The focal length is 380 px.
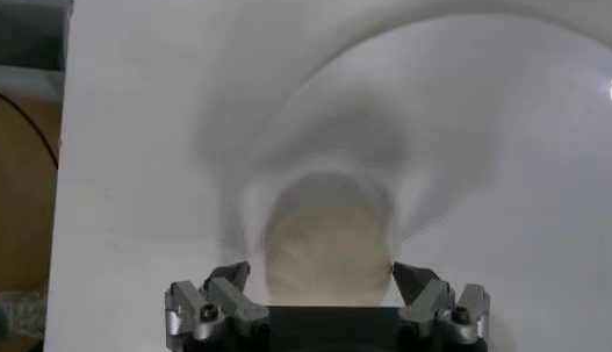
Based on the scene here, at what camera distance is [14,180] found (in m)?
0.908

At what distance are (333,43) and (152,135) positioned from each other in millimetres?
136

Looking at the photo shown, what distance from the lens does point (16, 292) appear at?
0.929 metres

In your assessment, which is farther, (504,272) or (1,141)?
(1,141)

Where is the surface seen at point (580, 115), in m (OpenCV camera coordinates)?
(0.176, -0.039, 0.243)

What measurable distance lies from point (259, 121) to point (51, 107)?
2.526 ft

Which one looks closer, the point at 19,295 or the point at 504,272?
the point at 504,272

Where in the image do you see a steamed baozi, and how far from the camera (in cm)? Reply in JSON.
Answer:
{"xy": [326, 243], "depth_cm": 25.1}

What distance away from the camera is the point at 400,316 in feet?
0.505

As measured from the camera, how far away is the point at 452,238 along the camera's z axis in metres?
0.254

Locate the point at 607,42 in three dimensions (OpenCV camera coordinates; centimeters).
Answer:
(19.9, -8.8, 25.0)

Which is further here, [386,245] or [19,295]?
[19,295]

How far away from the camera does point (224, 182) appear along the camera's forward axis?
0.257 metres

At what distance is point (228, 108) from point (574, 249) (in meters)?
0.250

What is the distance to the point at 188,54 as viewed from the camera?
253 millimetres

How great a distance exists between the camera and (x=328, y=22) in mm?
251

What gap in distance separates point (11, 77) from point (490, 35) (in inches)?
35.85

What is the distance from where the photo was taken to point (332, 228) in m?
0.251
